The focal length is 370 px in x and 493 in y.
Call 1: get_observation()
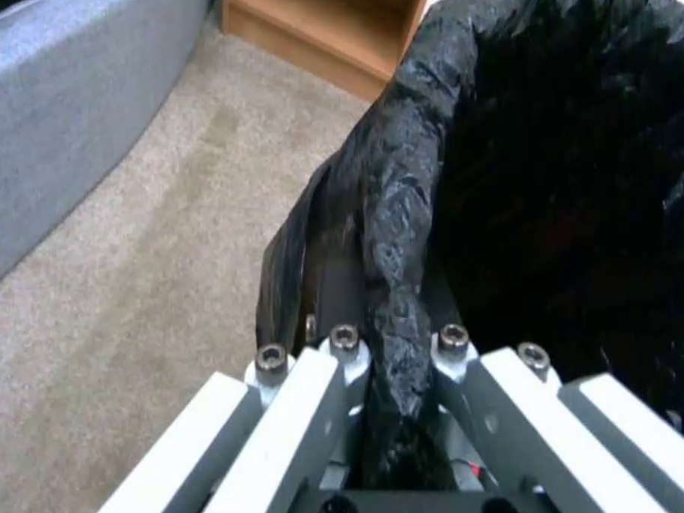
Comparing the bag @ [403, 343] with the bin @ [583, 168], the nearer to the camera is the bag.
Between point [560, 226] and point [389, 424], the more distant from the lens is point [560, 226].
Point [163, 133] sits 0.592 metres from the camera.
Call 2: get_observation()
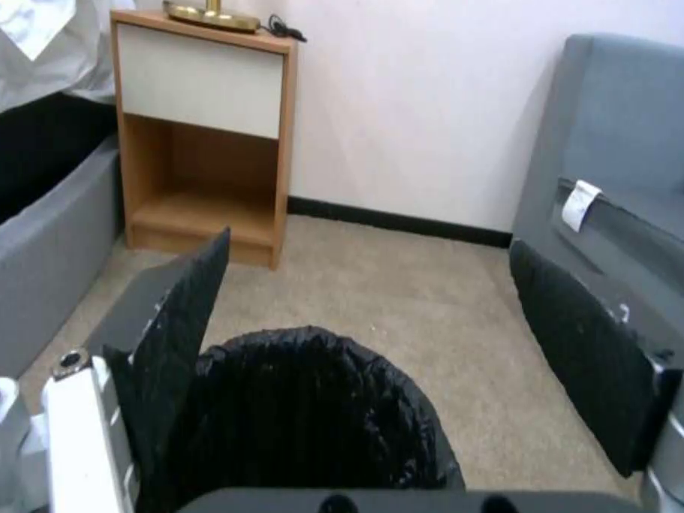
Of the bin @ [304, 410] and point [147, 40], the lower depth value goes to the bin @ [304, 410].
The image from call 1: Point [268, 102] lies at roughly 0.716 metres from the camera.
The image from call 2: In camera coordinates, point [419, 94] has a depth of 1.175 metres.
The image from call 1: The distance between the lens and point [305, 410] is 0.075 metres.
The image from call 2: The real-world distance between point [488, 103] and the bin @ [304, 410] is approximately 1.072 metres.
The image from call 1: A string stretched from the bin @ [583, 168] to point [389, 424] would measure 0.175 metres.
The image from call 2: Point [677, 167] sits 1.078 metres from the camera.
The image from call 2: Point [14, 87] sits 0.571 metres from the camera.
